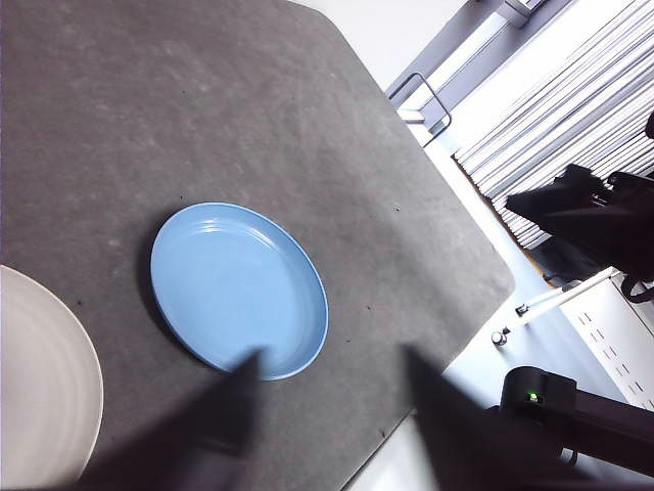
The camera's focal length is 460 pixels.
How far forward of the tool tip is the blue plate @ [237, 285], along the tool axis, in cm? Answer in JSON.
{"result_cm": 33.2}
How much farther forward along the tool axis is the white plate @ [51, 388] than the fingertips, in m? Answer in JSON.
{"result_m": 0.168}
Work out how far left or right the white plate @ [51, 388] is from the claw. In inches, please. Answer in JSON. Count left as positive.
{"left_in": 7.9}
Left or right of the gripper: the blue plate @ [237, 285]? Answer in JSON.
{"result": "left"}
